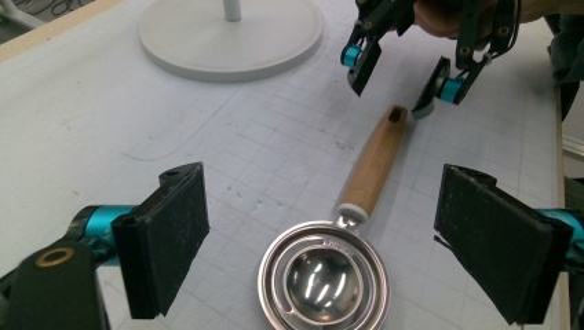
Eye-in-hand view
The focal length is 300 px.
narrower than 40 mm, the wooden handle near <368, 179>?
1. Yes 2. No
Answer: 1
